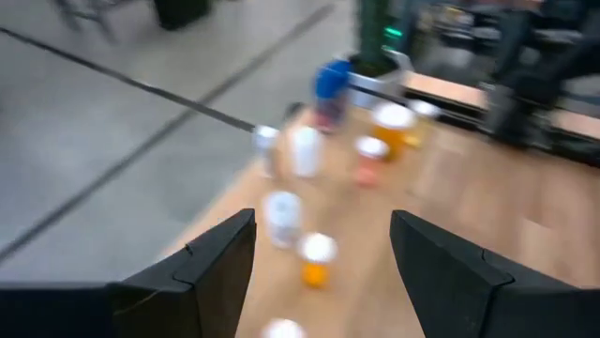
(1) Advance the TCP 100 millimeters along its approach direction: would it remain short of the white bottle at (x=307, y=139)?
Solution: yes
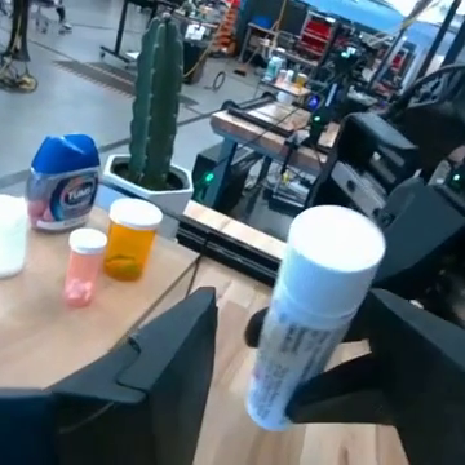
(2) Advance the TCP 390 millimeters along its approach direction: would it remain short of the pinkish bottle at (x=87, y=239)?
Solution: no
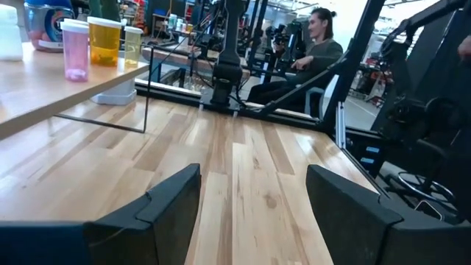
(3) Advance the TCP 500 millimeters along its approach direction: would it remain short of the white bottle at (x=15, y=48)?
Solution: no
